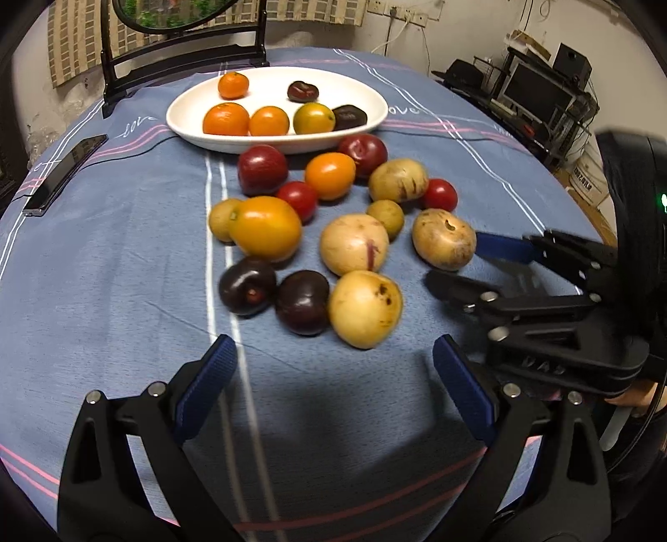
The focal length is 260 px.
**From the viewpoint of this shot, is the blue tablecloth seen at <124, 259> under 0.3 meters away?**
yes

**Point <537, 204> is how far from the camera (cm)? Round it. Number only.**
24

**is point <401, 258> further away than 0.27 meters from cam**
no

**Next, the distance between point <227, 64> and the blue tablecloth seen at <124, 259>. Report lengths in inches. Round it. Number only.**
22

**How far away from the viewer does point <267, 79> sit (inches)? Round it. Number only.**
12

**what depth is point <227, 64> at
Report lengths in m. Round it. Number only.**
0.42

